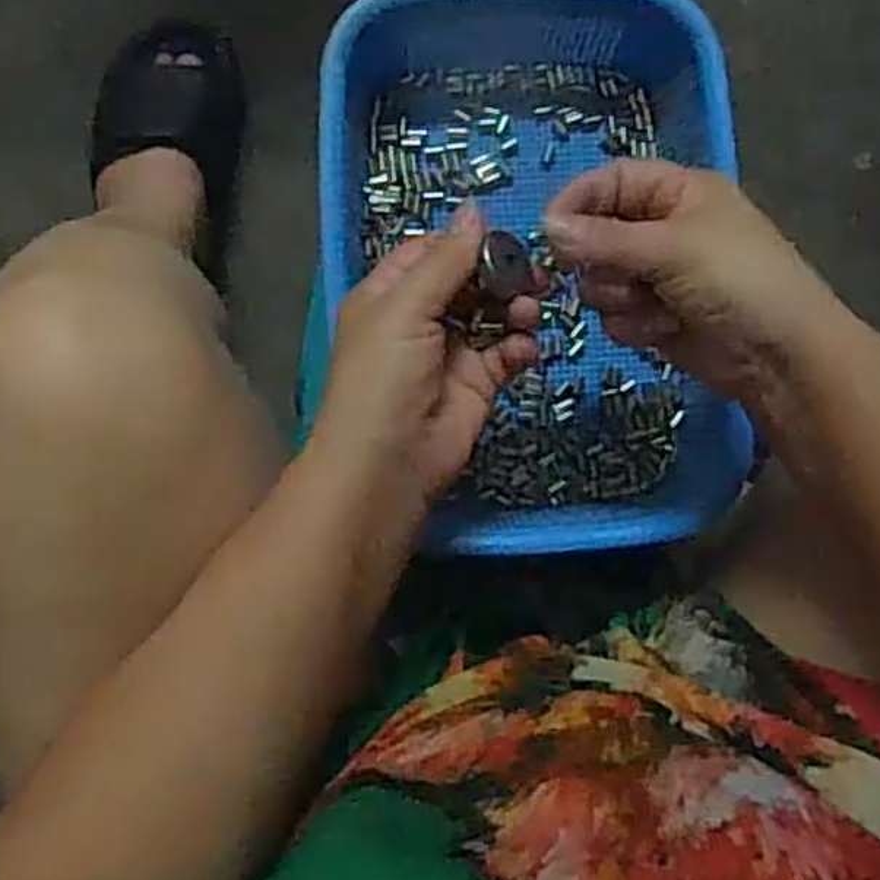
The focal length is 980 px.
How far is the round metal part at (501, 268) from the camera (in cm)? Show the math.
Opposite edges: (503, 230), (503, 307)
Physical span ≈ 3.3 cm
Apparent span = 307 − 230 = 77 px
Depth = focal length × physical span ÷ apparent span = 980 × 3.3 ÷ 77 = 42.0 cm
